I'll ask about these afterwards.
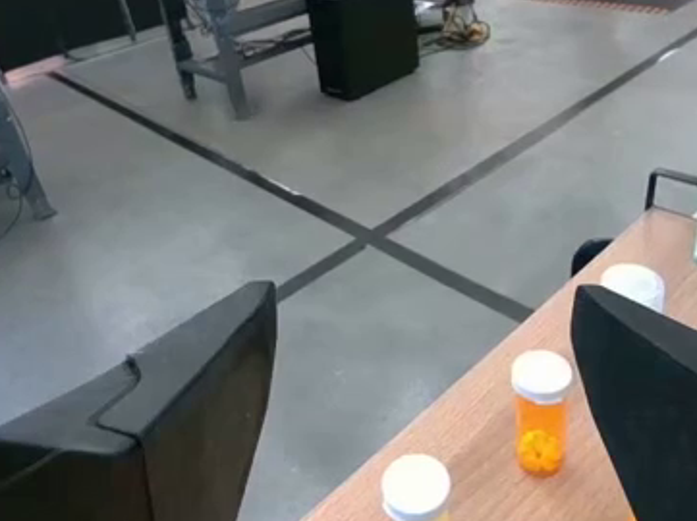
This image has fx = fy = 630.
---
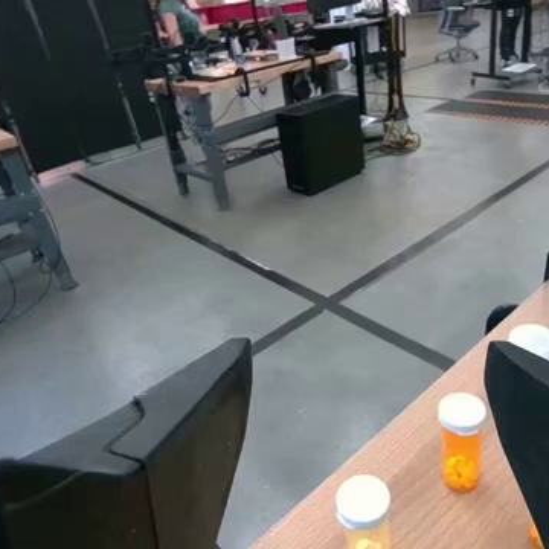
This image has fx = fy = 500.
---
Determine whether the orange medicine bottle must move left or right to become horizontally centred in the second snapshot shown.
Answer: left
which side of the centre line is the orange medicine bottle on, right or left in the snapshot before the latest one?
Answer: right
